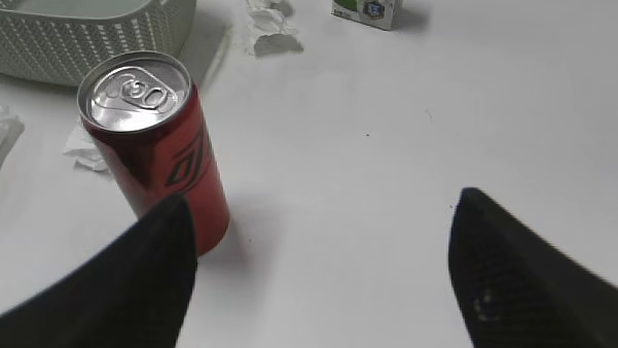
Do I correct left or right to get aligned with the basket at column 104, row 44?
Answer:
left
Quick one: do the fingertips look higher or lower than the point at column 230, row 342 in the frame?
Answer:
higher
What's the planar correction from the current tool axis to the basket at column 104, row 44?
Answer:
left 157 millimetres and down 24 millimetres
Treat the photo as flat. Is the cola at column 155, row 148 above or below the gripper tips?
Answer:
above
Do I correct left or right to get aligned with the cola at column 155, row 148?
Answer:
left
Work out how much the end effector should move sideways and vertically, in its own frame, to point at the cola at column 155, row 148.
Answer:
left 80 millimetres and down 37 millimetres
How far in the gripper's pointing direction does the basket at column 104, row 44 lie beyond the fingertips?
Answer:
roughly 267 millimetres
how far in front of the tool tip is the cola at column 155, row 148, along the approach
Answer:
roughly 121 millimetres
